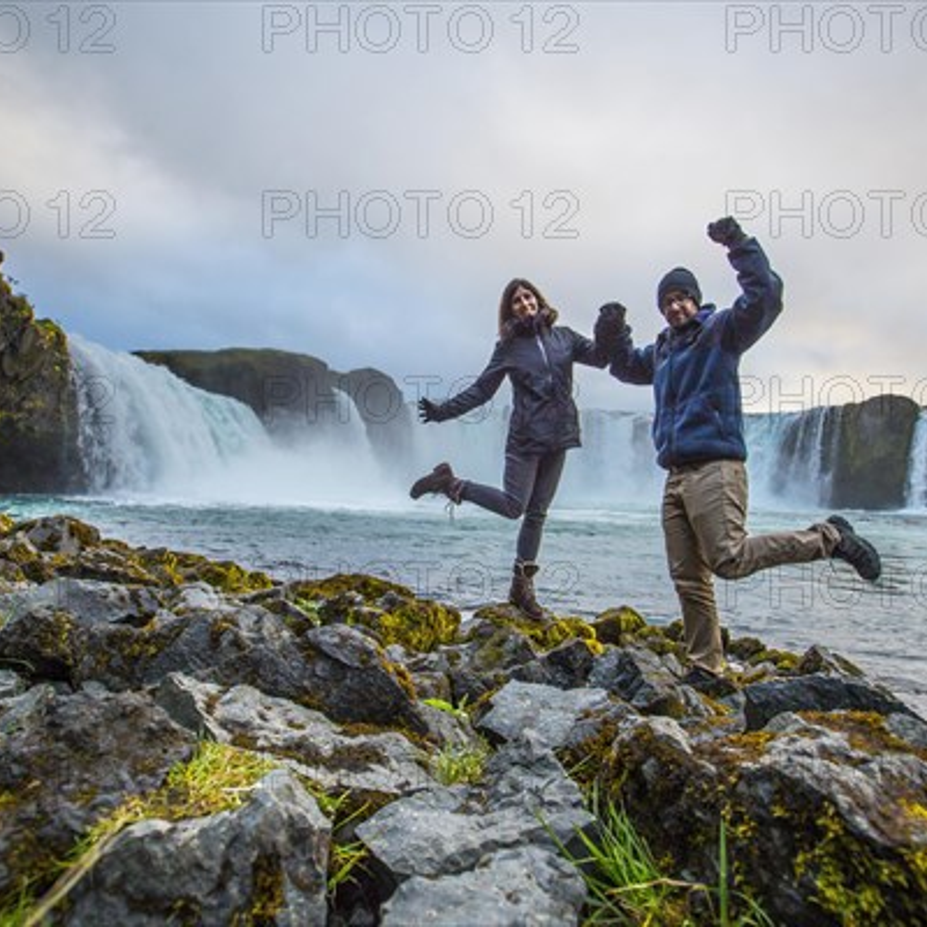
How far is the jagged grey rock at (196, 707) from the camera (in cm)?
220.1
